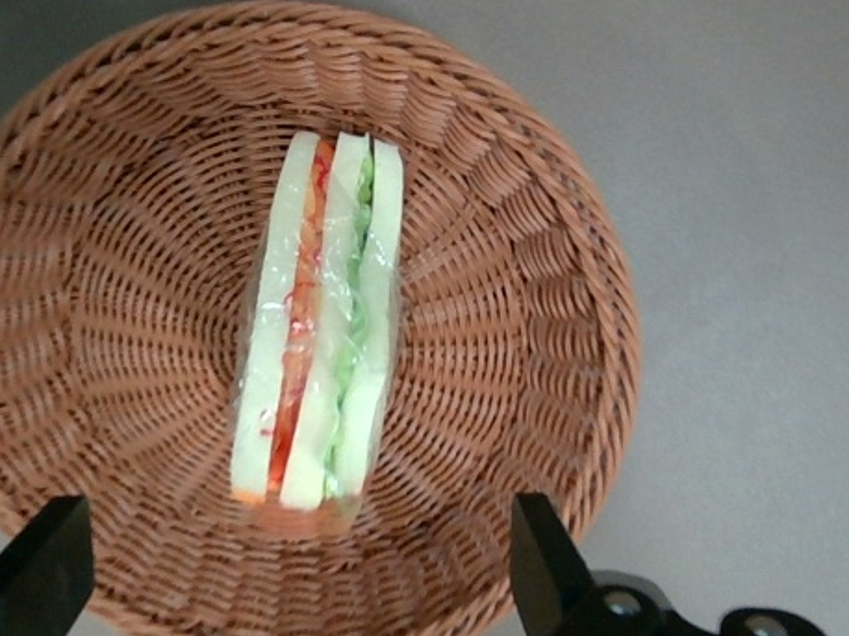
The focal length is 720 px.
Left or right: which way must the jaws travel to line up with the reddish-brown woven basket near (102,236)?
left
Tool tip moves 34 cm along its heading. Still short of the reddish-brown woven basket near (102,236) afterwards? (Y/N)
N
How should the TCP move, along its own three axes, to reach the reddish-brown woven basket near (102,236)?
left 11.9 cm, up 4.2 cm, forward 17.2 cm
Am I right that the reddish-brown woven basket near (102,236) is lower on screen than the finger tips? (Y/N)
N
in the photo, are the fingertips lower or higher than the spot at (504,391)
lower
